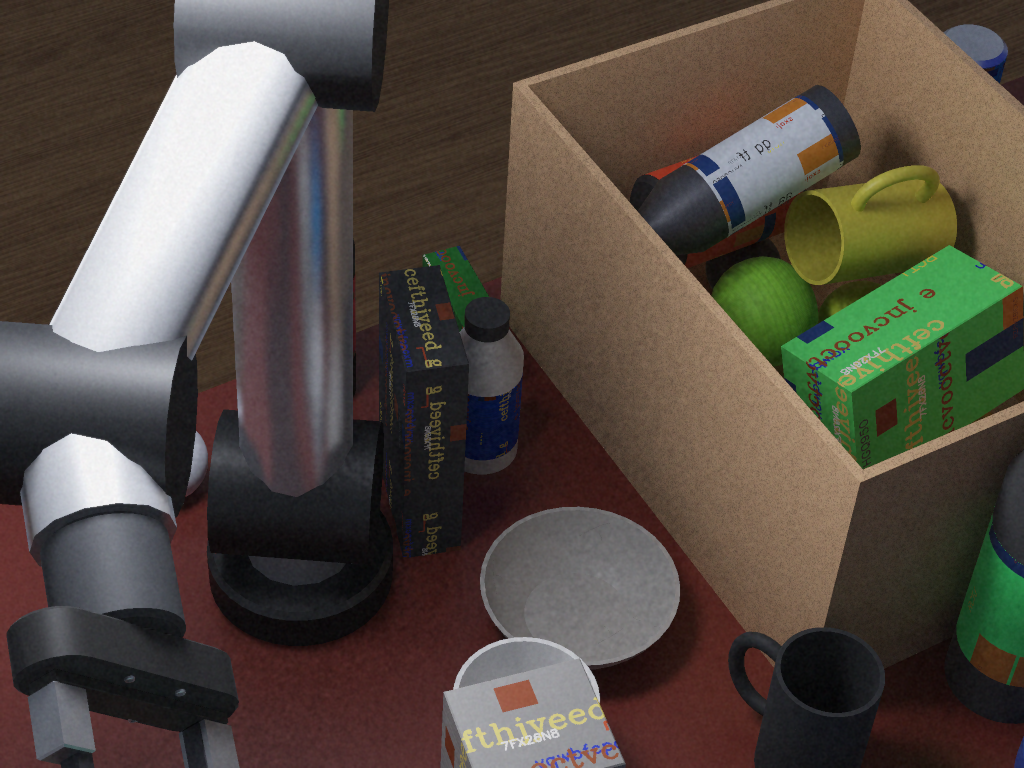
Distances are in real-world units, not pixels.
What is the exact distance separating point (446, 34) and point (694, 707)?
68.58 inches

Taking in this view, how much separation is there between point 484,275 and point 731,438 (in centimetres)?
131.3

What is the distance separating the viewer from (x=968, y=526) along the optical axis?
1.318 meters

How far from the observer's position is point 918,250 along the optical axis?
1.503m

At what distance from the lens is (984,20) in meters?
3.032

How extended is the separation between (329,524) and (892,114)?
0.553 m

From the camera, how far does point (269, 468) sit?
4.268 ft

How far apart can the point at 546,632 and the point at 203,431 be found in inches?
11.61

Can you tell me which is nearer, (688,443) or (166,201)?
(166,201)

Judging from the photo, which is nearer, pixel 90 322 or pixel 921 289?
pixel 90 322

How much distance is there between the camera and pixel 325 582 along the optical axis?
1.378m

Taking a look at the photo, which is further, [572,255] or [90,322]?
[572,255]

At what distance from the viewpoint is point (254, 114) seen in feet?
3.526

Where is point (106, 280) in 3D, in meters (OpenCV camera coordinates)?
(-0.200, -0.051, 1.057)

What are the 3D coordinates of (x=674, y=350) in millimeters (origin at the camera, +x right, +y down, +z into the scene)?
(104, -21, 1363)

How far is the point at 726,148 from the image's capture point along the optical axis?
1.465m

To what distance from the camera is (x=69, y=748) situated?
0.937m
